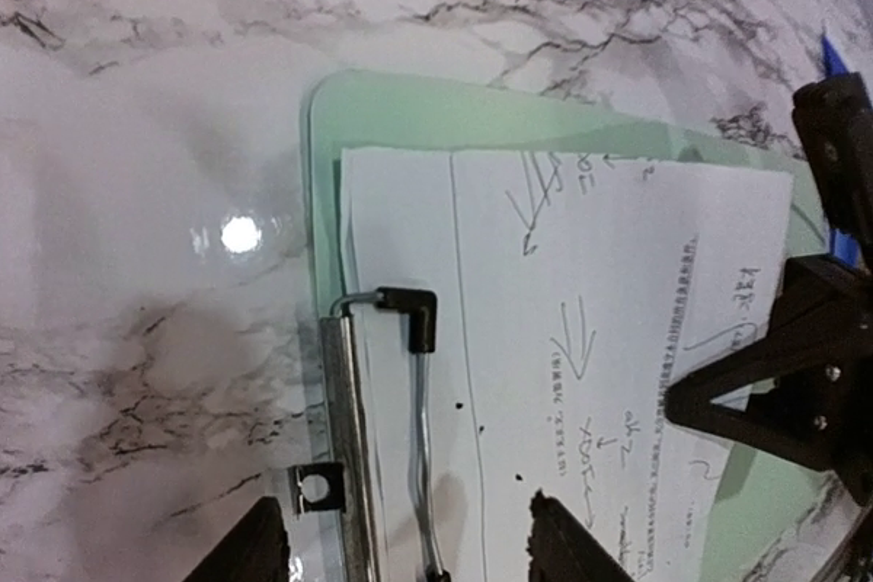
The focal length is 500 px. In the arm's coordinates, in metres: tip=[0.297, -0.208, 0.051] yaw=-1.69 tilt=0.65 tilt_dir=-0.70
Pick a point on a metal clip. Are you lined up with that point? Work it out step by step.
Metal clip: at (424, 421)
Spot straight below the gripper: (370, 488)
Offset right in the picture ≈ 0.016 m
Offset up in the picture ≈ 0.016 m
Picture right, in the arm's axes = (cos(yaw), sin(yaw)) = (cos(-1.69), sin(-1.69)) = (-0.119, -0.993)
Picture up, in the arm's axes = (-sin(yaw), cos(yaw)) = (0.993, -0.119)
Move = offset right · picture right + offset up · picture up = 0.016 · (-0.119, -0.993) + 0.016 · (0.993, -0.119) = (0.014, -0.018) m
New position = tip + move = (0.297, -0.208) + (0.014, -0.018) = (0.311, -0.226) m
Distance to move = √(0.014² + (-0.018)²) = 0.023 m
Lined up (within 0.02 m)? 0.023 ≥ 0.02, so no
